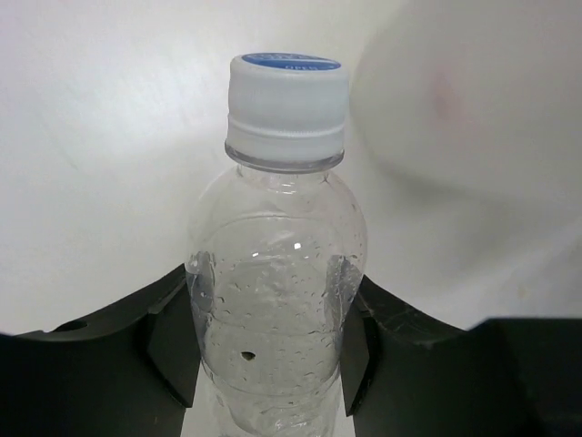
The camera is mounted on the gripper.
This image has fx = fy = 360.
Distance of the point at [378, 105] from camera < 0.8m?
yes
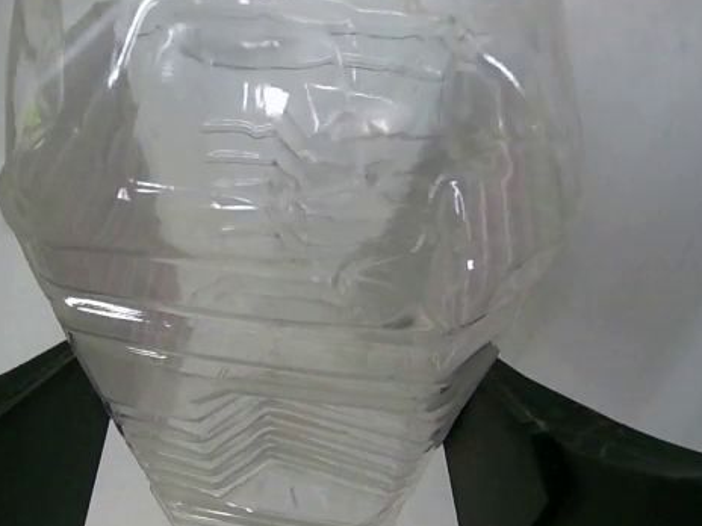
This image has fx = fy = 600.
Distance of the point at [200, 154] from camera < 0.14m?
no
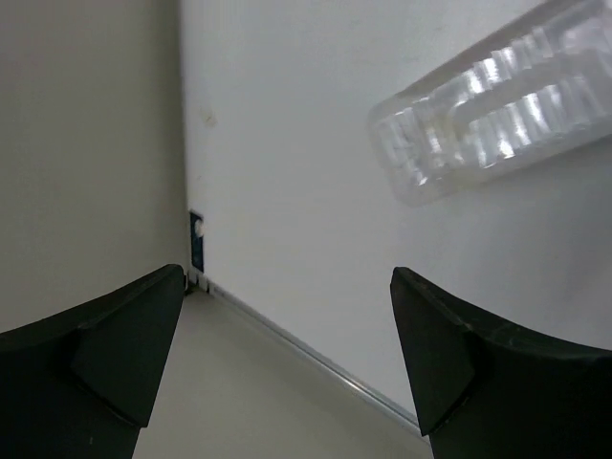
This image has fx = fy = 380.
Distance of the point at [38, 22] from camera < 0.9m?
yes
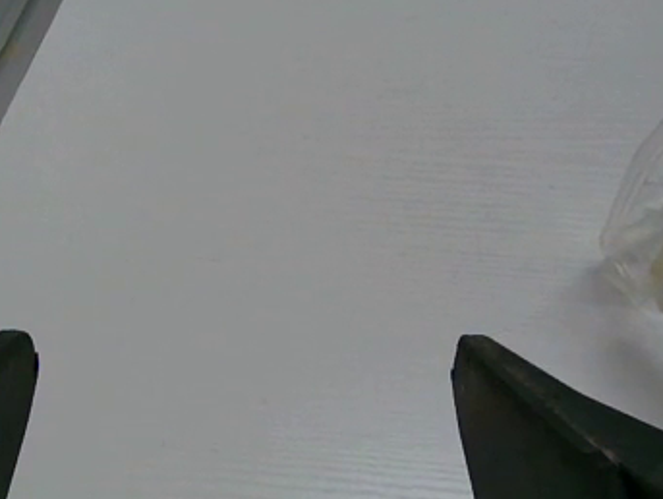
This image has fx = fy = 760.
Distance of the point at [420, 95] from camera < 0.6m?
yes
